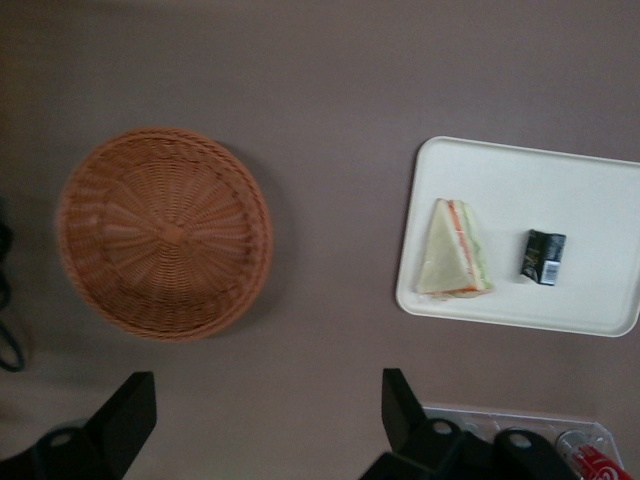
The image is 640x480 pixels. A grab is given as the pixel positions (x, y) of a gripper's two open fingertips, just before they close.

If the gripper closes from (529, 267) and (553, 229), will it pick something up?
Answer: No

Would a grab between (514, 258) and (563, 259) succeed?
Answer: Yes

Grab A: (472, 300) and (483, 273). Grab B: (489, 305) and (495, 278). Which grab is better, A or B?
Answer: A

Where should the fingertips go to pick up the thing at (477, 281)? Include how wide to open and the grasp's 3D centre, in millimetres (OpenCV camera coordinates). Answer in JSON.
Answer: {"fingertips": [[470, 301], [474, 270]], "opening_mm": 47, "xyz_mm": [226, 62, 585]}

